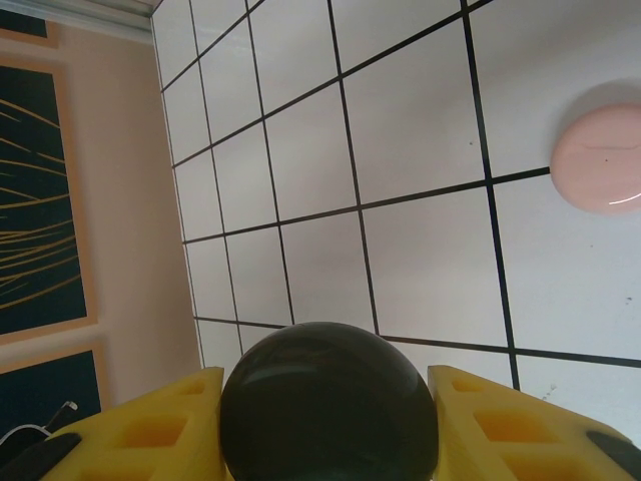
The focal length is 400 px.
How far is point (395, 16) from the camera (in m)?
0.26
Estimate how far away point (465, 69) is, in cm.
23.2
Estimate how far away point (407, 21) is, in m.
0.26
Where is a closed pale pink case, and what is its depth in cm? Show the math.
Pixel: (598, 170)
Endpoints: (595, 109), (595, 211)
Span in the image = 211 - 109 = 102 px
Physical span ≈ 4.6 cm
Depth = focal length × physical span / span in the image = 400 × 4.6 / 102 = 18.0 cm
